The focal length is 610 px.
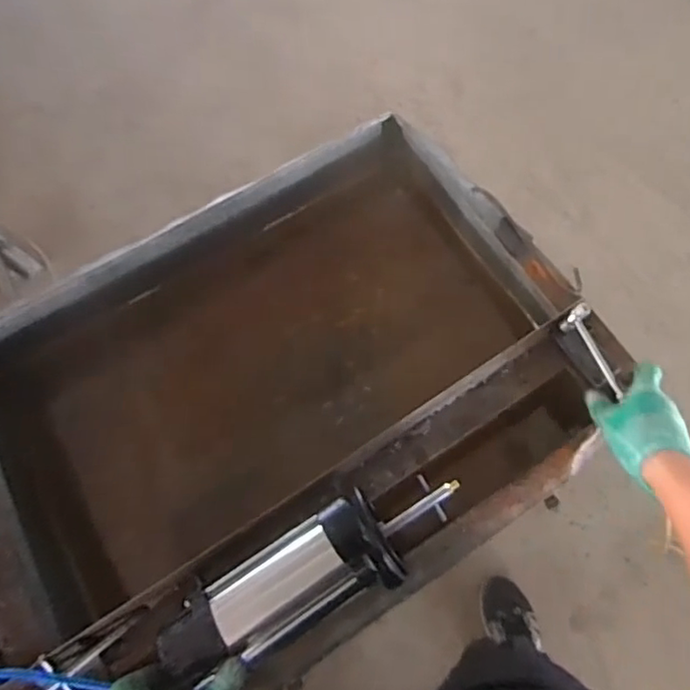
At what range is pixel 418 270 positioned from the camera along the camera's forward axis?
1101 mm

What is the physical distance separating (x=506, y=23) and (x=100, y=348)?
1.741 m

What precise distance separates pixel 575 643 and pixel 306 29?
6.449 feet

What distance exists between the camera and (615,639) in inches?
50.33

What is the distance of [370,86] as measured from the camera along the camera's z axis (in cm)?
187.9

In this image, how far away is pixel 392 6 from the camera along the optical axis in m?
2.019

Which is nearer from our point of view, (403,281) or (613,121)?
(403,281)

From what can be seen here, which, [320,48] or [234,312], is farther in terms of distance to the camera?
[320,48]

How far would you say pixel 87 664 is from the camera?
691mm

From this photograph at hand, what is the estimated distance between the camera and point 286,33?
206.4 cm

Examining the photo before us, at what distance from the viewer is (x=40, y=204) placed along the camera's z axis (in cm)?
188.6

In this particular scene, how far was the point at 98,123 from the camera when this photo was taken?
1.927m

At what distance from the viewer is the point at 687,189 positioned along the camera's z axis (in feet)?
5.141

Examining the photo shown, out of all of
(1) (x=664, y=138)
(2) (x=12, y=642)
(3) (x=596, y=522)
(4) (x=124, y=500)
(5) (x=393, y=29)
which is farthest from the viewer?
(5) (x=393, y=29)

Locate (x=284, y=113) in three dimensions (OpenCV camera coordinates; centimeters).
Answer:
(-17.8, -72.6, 190.5)

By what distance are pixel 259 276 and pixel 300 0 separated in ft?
4.830

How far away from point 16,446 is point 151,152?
1.225 metres

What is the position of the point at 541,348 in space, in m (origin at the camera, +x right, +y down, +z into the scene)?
(0.248, 0.004, 0.737)

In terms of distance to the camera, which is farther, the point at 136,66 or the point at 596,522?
the point at 136,66

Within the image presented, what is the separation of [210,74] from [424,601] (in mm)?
1647

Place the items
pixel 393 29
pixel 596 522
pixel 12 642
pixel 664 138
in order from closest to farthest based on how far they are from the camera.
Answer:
pixel 12 642 < pixel 596 522 < pixel 664 138 < pixel 393 29

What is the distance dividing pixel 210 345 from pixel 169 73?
4.298ft

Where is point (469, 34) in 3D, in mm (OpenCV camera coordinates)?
(424, -1053, 1956)
